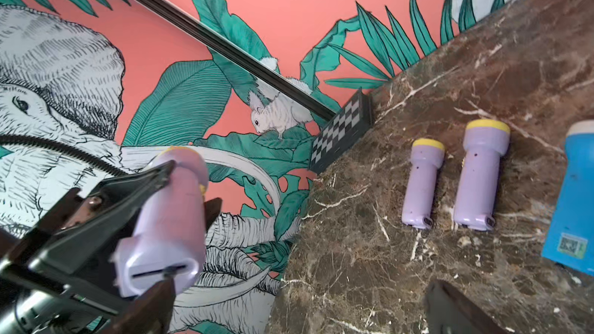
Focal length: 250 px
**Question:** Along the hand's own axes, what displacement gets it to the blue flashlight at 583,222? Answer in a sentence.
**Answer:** The TCP reaches the blue flashlight at 583,222 after a tool-frame translation of 9.0 inches to the right, 2.1 inches down and 3.7 inches forward.

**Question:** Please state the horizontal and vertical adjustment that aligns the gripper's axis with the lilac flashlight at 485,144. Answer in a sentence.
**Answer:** Go 8.6 inches to the right and 1.7 inches down.

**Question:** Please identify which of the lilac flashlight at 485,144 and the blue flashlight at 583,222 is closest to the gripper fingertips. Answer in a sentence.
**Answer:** The blue flashlight is nearer.

